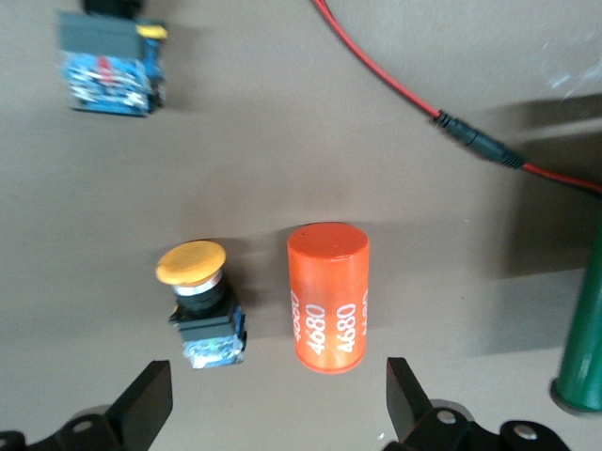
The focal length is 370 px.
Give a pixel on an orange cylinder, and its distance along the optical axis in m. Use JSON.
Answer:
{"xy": [328, 296], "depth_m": 0.197}

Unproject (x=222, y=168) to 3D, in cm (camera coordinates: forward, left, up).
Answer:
(20.7, 4.6, 3.5)

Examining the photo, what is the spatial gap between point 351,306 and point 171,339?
0.449 feet

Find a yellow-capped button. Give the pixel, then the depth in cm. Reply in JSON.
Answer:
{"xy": [202, 304], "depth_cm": 21.3}

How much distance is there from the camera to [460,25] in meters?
0.182

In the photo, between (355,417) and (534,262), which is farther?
(355,417)

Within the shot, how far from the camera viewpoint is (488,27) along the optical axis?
0.183 m

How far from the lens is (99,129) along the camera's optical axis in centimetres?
19.4

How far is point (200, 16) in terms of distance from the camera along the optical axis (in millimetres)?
175

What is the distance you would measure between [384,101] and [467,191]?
7.7cm

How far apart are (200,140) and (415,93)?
0.119 m

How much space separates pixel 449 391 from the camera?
29.7 centimetres

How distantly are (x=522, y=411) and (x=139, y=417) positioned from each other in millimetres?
324

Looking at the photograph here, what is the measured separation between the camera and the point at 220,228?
0.224 metres

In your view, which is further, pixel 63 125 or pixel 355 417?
pixel 355 417

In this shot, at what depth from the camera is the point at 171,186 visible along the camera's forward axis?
21.0 centimetres

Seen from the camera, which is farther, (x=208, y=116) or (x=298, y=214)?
(x=298, y=214)

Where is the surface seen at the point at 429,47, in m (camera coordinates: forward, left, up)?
(0.185, -0.064, 0.093)

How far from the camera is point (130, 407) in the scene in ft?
0.376
